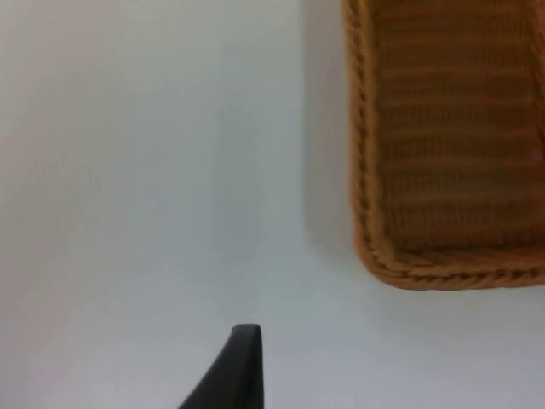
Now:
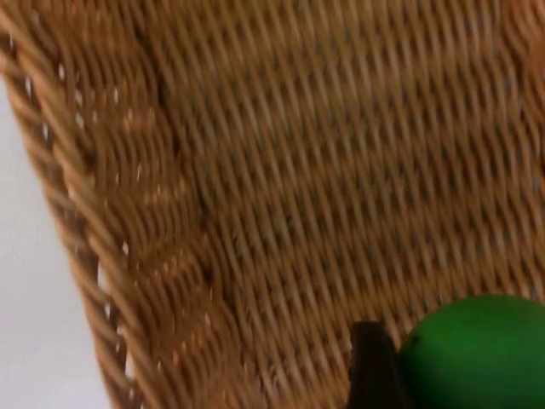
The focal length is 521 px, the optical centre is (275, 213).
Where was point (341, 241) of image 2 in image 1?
[443, 128]
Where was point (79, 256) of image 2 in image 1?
[354, 68]
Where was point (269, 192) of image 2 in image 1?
[413, 96]
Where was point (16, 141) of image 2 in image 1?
[292, 41]
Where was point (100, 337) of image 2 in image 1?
[354, 102]
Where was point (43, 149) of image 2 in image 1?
[352, 23]
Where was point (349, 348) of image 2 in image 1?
on the gripper
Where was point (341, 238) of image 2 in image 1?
[444, 126]
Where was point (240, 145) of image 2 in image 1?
[405, 71]
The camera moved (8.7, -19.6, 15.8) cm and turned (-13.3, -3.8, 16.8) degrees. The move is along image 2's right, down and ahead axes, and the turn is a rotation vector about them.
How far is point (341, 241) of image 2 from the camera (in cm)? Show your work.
Match in image 1: (443, 128)
Lens distortion: small
With the camera's turn undone = (443, 128) rotated by (13.3, 3.8, -16.8) degrees = (443, -62)
Disparity in y = -62 − 241 = -303 px
Pixels from centre = -62 − 213 = -275 px
Depth = (focal length × move down − pixels from centre × move ahead) / disparity = (521 × (-19.6) − (-275) × 15.8) / (-303) = (-10211.6 − (-4345)) / (-303) = -5866.6 / (-303) = 19.4 cm
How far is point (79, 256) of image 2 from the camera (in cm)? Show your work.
Match in image 1: (354, 68)
Lens distortion: small
With the camera's turn undone = (354, 68) rotated by (13.3, 3.8, -16.8) degrees = (330, -100)
Disparity in y = -100 − 256 = -356 px
Pixels from centre = -100 − 213 = -313 px
Depth = (focal length × move down − pixels from centre × move ahead) / disparity = (521 × (-19.6) − (-313) × 15.8) / (-356) = (-10211.6 − (-4945.4)) / (-356) = -5266.2 / (-356) = 14.8 cm
